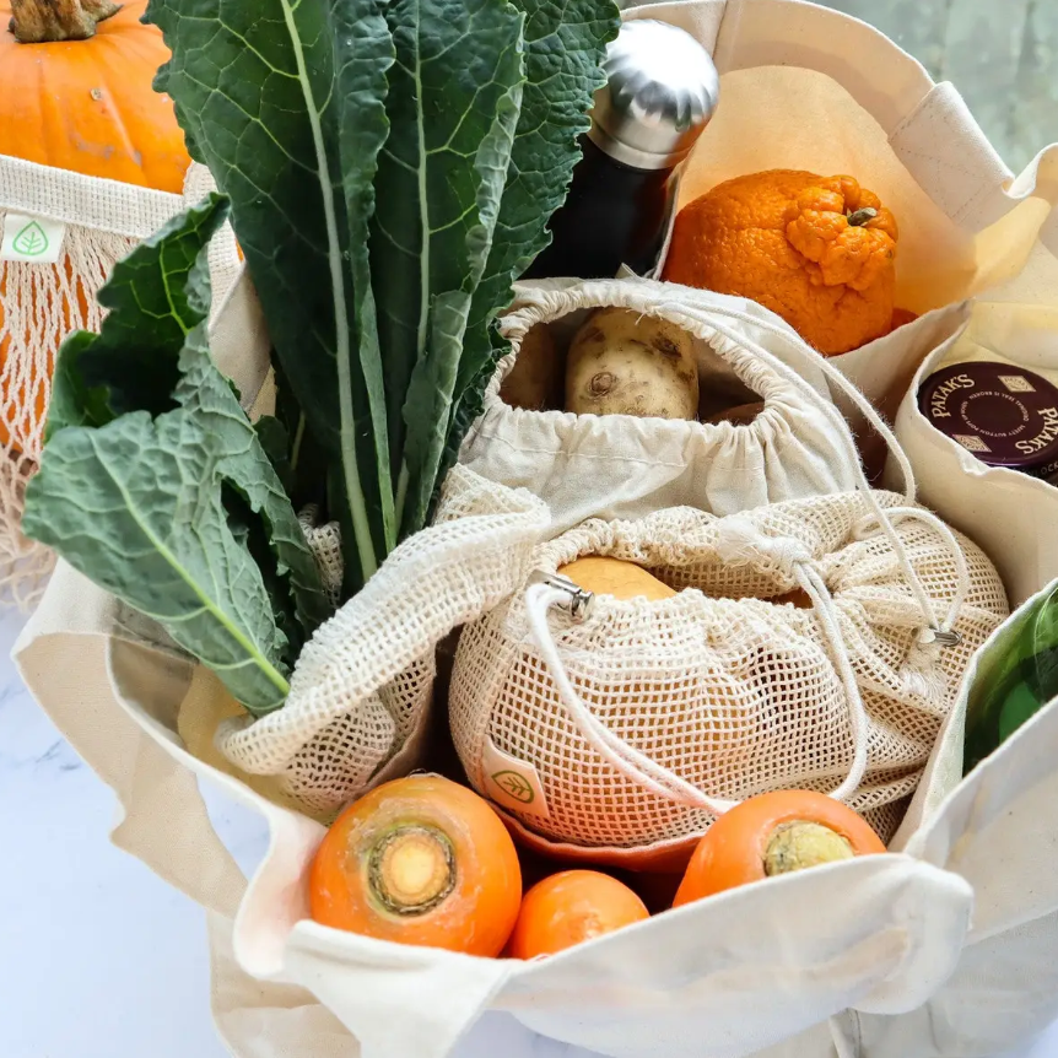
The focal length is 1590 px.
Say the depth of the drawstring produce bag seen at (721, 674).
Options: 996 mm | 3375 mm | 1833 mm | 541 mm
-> 541 mm
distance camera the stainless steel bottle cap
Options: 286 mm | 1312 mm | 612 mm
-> 612 mm
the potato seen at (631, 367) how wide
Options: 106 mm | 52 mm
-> 52 mm
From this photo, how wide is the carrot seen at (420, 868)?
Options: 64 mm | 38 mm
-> 64 mm
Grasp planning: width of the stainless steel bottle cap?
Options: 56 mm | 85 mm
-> 56 mm
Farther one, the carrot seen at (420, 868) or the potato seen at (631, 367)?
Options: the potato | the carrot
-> the potato
